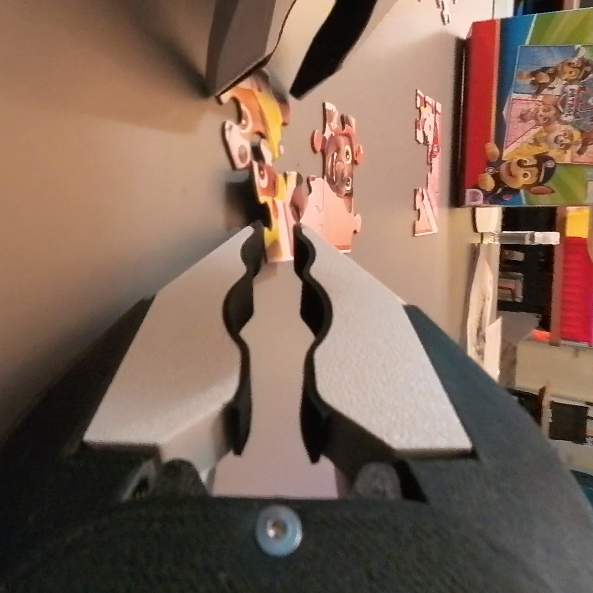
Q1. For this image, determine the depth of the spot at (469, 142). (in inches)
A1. 15.2in

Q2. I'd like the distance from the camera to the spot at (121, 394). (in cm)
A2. 7.2cm

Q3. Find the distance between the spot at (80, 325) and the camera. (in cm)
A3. 10.5cm

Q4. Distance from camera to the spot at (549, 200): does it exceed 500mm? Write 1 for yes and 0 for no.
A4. 0

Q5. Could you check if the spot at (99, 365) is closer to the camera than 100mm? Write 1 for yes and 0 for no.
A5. 1

